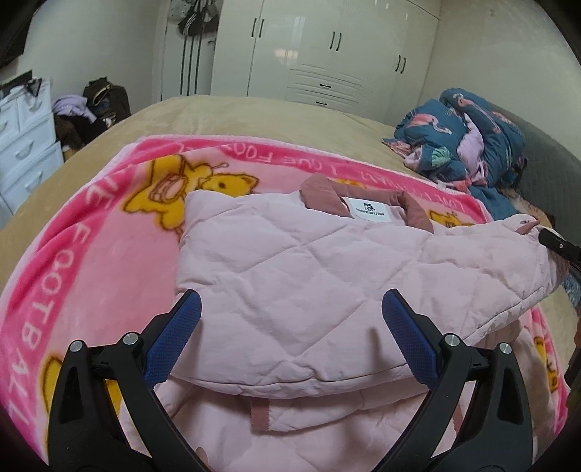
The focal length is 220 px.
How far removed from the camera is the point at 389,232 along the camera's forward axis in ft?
0.719

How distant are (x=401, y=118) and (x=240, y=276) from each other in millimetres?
2902

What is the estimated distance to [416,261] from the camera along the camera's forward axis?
18.8 centimetres

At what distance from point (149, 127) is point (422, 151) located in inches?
37.44

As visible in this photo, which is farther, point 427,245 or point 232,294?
point 427,245

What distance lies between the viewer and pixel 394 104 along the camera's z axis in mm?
2143

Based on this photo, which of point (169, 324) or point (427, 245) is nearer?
point (169, 324)

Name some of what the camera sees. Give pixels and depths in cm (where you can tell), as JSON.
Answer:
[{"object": "blanket", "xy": [90, 232]}, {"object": "jacket", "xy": [308, 276], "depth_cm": 16.5}, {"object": "sleeve", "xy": [509, 253]}]

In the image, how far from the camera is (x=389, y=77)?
1.912m

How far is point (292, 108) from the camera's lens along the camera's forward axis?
3.690ft

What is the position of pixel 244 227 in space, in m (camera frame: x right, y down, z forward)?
(-0.041, -0.004, 0.195)

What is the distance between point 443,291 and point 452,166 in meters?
0.726

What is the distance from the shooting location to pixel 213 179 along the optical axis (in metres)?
0.371

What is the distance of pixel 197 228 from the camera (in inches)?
7.30

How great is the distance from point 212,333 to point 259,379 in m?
0.039

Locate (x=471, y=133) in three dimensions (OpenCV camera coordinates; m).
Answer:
(0.808, -0.440, 0.680)

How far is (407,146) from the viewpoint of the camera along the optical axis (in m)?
0.826
